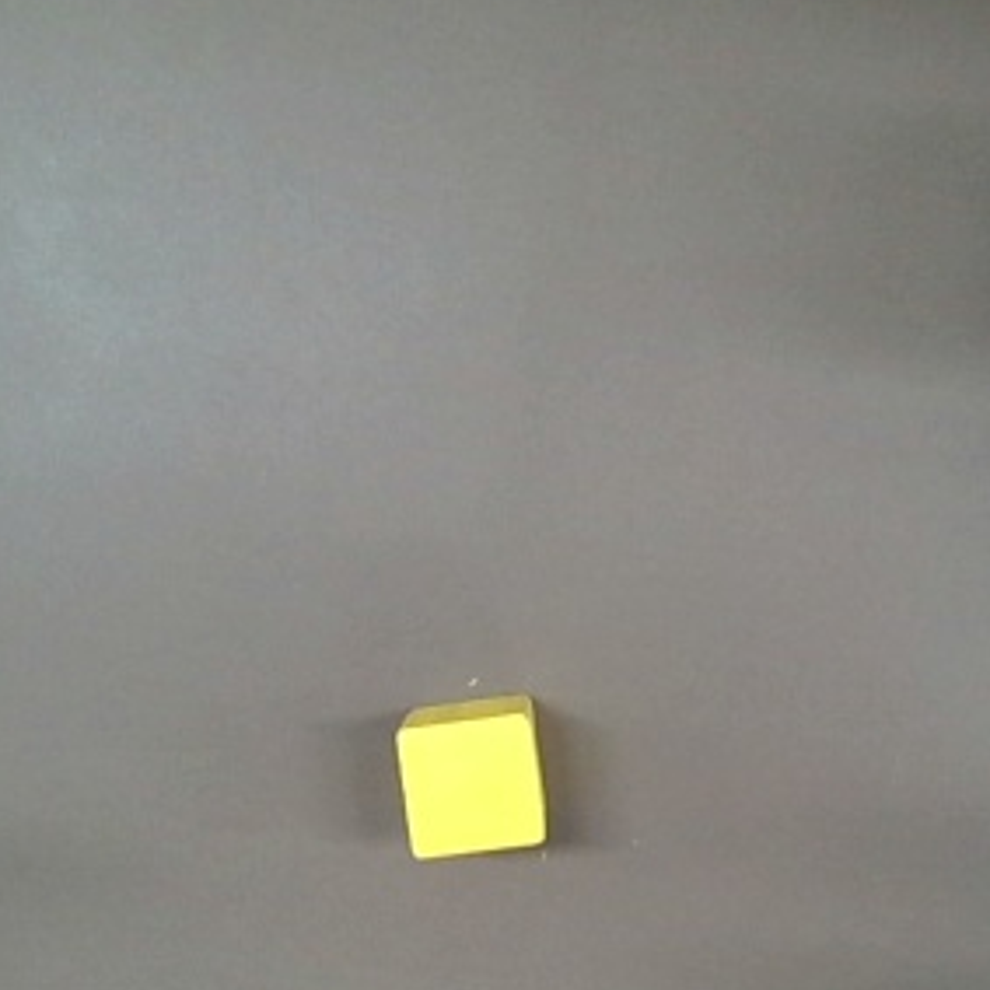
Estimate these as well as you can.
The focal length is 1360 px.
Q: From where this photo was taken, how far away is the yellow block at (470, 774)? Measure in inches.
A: Looking through the camera, the yellow block at (470, 774) is about 19.6 inches away.
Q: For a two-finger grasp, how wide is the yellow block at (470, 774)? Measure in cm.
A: The yellow block at (470, 774) measures 5.0 centimeters across.
